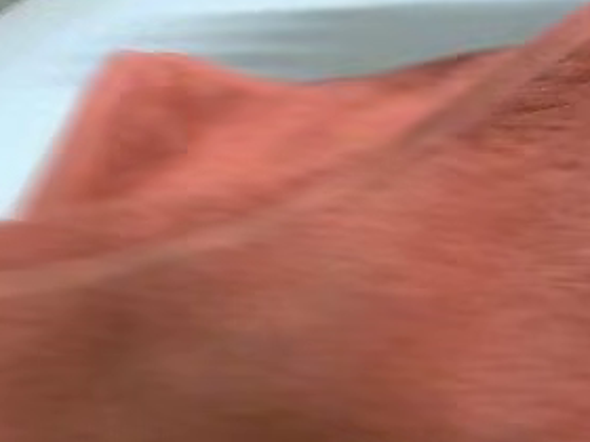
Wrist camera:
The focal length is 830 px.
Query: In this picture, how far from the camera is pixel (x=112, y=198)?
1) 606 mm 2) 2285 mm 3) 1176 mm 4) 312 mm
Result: 4
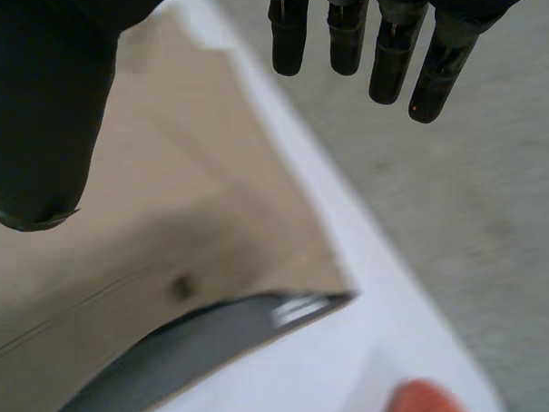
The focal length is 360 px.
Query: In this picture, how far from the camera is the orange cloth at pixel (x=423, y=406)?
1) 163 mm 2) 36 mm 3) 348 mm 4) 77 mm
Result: 3
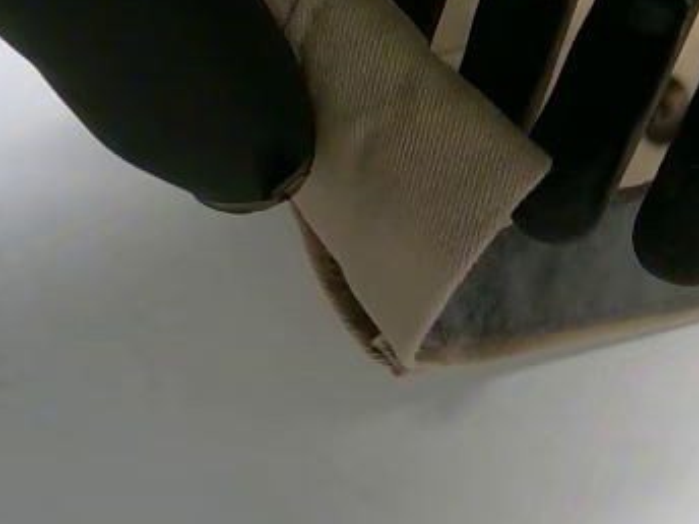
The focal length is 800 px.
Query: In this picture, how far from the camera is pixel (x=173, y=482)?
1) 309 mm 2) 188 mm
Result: 2
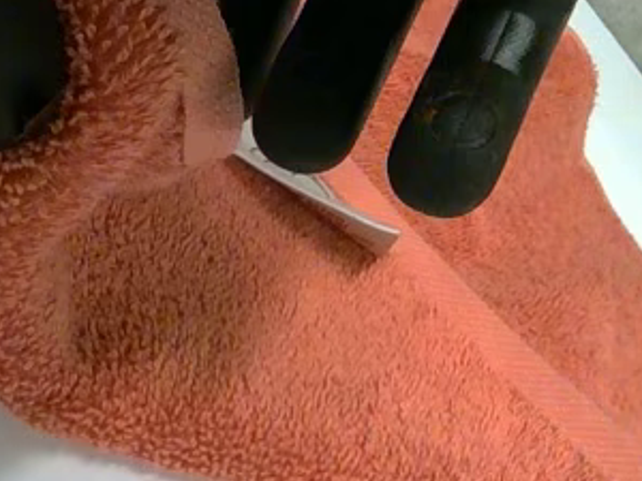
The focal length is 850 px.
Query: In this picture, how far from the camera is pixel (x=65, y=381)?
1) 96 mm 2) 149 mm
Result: 2
